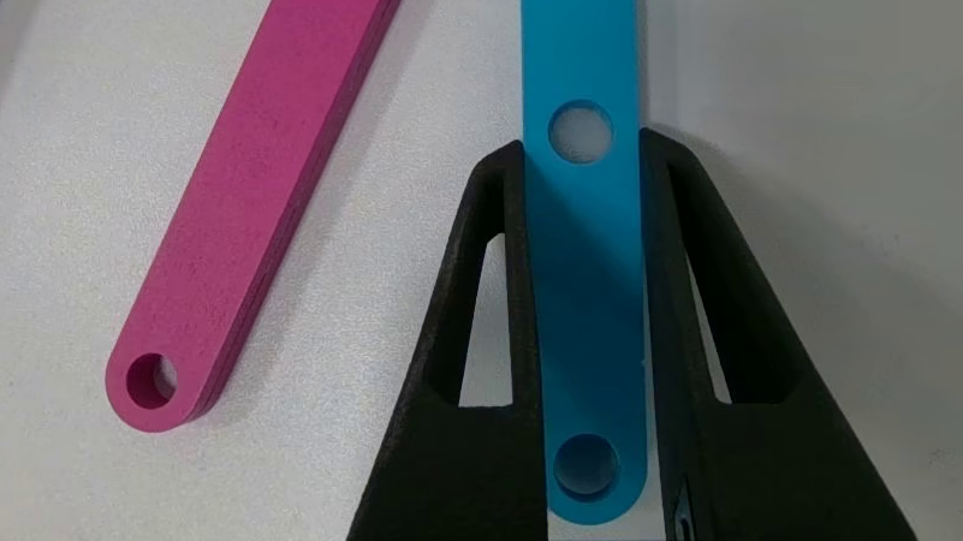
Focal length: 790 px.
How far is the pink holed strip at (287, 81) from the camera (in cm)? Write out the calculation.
Physical size ≈ 2.0 cm
Endpoints: (243, 61), (350, 110)
Size in the image = √((350 - 243)² + (110 - 61)²) = 118 px
Depth = focal length · physical size / size in the image = 790 · 2.0 / 118 = 13.4 cm
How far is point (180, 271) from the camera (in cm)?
12.9
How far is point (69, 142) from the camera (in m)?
0.140
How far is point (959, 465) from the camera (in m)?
0.116
